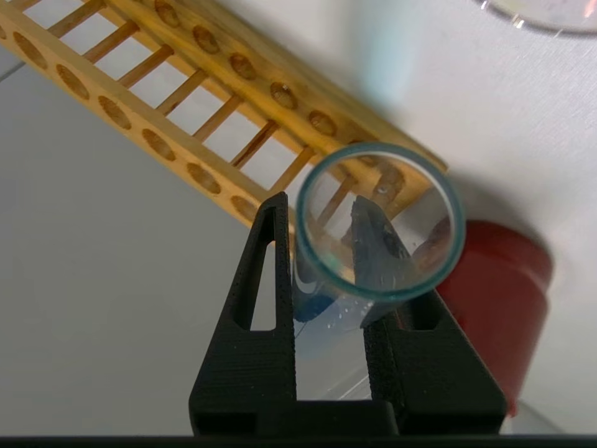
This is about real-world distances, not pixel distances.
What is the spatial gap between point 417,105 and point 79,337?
1.113 ft

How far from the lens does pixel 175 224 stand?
0.406 metres

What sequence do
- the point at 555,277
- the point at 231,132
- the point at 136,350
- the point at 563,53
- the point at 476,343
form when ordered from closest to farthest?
1. the point at 563,53
2. the point at 476,343
3. the point at 555,277
4. the point at 231,132
5. the point at 136,350

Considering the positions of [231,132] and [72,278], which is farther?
[72,278]

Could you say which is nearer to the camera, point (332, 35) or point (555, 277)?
point (332, 35)

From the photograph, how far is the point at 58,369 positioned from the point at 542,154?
0.394 metres

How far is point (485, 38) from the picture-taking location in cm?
16.5

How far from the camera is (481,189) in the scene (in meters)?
0.230

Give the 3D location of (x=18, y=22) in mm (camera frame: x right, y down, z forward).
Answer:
(-142, -102, 196)

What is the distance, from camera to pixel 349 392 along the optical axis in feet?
1.324

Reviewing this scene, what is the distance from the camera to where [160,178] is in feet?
1.368

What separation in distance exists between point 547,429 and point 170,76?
1.682ft

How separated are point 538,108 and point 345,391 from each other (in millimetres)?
320

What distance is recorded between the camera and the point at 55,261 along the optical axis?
36.8 centimetres

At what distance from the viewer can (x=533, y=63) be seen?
16.2cm

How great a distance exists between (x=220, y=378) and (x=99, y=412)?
1.118 ft

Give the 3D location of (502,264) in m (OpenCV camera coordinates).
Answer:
(0.113, 0.023, 0.226)

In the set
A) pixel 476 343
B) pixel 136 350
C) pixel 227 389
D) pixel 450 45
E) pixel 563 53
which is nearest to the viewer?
pixel 227 389

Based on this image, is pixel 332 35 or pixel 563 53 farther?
pixel 332 35

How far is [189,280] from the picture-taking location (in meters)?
0.393

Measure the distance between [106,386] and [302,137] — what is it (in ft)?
0.912

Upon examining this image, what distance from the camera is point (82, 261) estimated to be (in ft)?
1.228

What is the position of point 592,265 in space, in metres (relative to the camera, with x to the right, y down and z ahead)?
(0.165, 0.023, 0.228)
